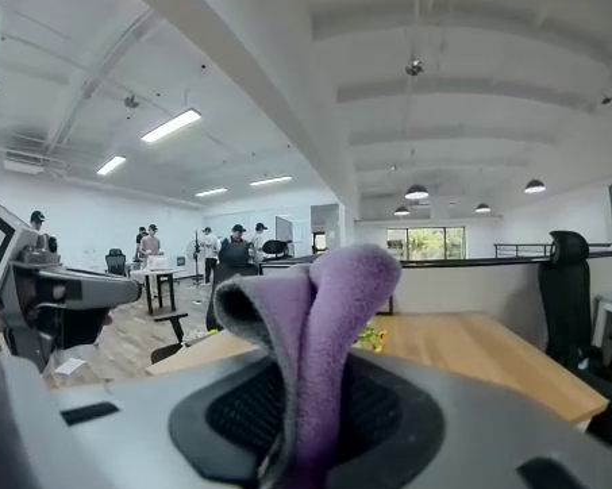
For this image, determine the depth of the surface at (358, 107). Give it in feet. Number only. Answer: 10.5
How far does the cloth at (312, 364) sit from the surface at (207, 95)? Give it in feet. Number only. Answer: 13.0
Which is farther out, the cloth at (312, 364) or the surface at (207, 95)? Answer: surface at (207, 95)
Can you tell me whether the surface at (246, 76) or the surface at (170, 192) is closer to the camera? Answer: surface at (246, 76)
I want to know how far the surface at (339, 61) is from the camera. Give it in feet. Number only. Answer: 7.5
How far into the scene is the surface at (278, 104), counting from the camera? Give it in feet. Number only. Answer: 4.5
